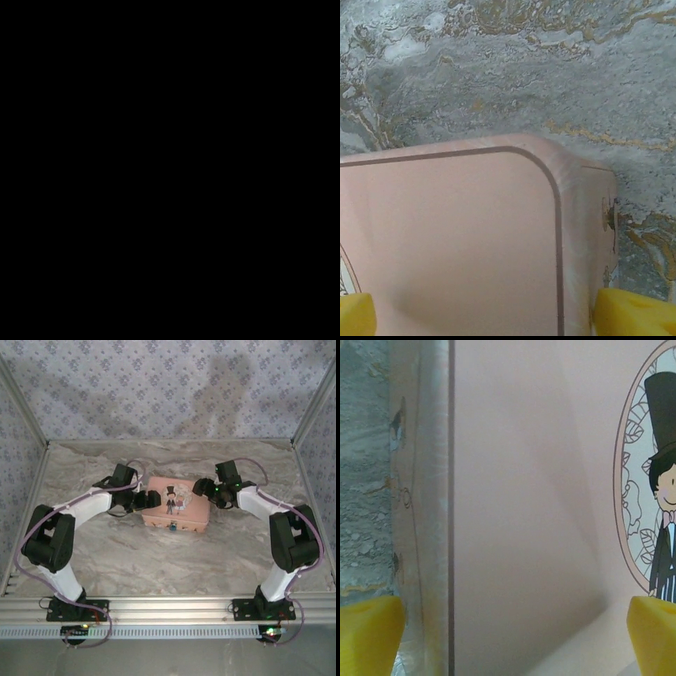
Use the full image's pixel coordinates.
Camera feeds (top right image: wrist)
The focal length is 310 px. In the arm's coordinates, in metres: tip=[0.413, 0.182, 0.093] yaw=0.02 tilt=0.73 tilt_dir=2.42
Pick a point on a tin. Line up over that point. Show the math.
Tin: pixel (448, 260)
Spot straight below the gripper: (484, 305)
Error right in the image: about -0.004 m
Error up in the image: about 0.015 m
Image right, in the arm's axes = (cos(yaw), sin(yaw)) = (cos(0.02), sin(0.02)) = (1.000, 0.020)
Image up, in the arm's axes = (-sin(yaw), cos(yaw)) = (-0.020, 1.000)
Move = error right * image right + error up * image up = -0.004 * (1.000, 0.020) + 0.015 * (-0.020, 1.000) = (-0.004, 0.015) m
New position = tip + move = (0.413, 0.182) + (-0.004, 0.015) = (0.409, 0.197) m
Length of the move = sqrt((-0.004)^2 + 0.015^2) = 0.016 m
Lined up to begin with (within 0.02 m)? 0.016 < 0.02, so yes
